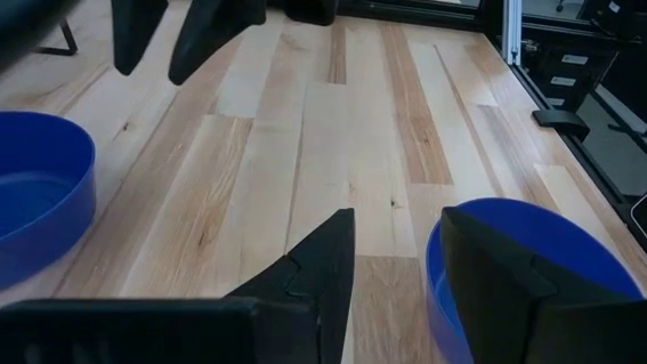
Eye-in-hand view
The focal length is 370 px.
Q: Work out how far the blue bowl at [47, 151] is from the camera's viewpoint. Roughly is fine. Use a full sentence.
A: The camera sees the blue bowl at [47, 151] at a depth of 25 centimetres.
Q: Sideways move to line up with the blue bowl at [47, 151], please. Roughly is fine. Use a full sentence.
A: The horizontal offset in the image from the tool tip to the blue bowl at [47, 151] is 23 centimetres left.
